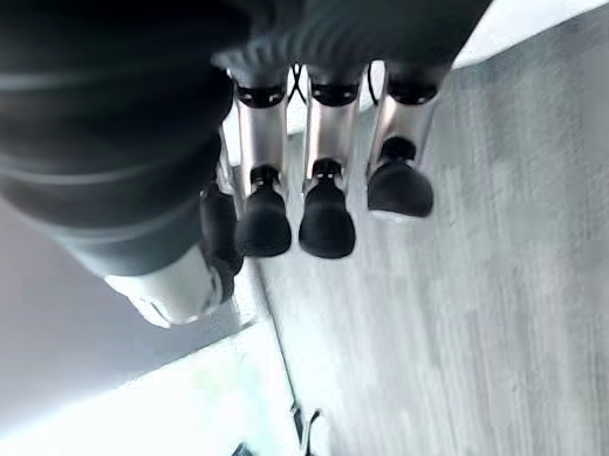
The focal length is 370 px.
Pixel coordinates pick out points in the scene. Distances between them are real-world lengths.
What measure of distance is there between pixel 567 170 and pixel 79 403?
1.694 metres

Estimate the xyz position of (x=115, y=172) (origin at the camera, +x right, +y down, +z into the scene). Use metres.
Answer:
(-0.035, -0.010, 0.066)

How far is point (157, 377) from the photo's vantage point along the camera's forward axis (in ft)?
4.973

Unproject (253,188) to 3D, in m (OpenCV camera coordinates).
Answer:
(-0.022, -0.016, 0.154)

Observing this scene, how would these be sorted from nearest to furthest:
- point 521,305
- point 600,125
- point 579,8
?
point 579,8
point 600,125
point 521,305

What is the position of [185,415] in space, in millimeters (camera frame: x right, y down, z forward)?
(-526, 833, 1571)

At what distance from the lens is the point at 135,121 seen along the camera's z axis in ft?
0.202

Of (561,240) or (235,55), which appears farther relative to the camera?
(561,240)

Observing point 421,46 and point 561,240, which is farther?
point 561,240

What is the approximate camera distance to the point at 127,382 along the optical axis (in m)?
1.454

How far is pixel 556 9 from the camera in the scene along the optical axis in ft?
0.905

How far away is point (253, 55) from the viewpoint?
0.089m

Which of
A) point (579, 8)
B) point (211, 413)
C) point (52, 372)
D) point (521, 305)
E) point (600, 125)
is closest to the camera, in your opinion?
point (579, 8)

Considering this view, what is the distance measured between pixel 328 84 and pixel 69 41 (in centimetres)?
8.7

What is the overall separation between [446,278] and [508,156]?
303 millimetres

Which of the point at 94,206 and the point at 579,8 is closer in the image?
the point at 94,206

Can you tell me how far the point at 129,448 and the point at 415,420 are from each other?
116.7 centimetres

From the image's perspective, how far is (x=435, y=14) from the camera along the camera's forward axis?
0.266ft

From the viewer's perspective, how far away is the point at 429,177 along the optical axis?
0.794 metres

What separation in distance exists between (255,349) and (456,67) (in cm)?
143.3

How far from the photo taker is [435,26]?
8.4 centimetres

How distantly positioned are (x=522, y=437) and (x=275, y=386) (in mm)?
1161

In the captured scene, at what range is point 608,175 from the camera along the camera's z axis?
1.810 feet
